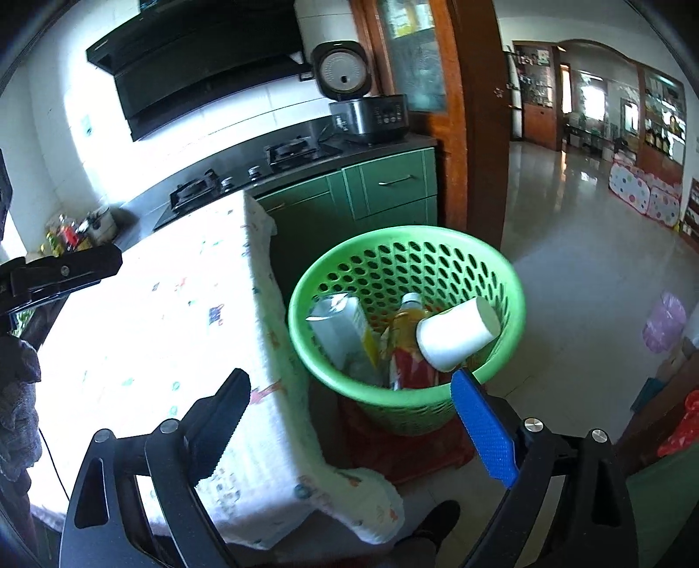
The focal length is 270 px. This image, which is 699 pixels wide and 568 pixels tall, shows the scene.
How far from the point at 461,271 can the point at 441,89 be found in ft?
2.987

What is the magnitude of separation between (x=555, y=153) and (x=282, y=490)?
17.311 ft

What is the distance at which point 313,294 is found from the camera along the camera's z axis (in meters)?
0.339

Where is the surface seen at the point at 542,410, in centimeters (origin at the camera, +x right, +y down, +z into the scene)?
(74.3, 43.1, 76.7)

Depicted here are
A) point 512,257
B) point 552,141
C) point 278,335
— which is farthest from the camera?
point 552,141

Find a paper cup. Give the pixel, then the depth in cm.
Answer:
[457, 334], 28.0 cm

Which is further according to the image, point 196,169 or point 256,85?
point 196,169

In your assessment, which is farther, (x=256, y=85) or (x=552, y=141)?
(x=552, y=141)

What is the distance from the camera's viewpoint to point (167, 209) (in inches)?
35.65

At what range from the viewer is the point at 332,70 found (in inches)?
33.35

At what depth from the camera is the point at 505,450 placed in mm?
60

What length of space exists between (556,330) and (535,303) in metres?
0.193

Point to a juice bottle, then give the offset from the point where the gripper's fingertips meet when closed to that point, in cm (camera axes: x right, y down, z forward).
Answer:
[408,349], offset (7.3, 2.7, 19.2)

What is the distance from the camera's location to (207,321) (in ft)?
0.970

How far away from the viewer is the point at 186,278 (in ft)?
1.275

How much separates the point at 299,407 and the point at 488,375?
0.542ft

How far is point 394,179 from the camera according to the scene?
0.925 metres

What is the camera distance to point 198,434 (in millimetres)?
66

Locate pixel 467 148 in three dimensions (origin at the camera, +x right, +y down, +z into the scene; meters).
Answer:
(0.434, -0.544, 0.806)

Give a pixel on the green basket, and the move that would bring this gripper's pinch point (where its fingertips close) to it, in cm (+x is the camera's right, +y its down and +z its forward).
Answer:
[516, 284], offset (18.8, -5.1, 13.3)
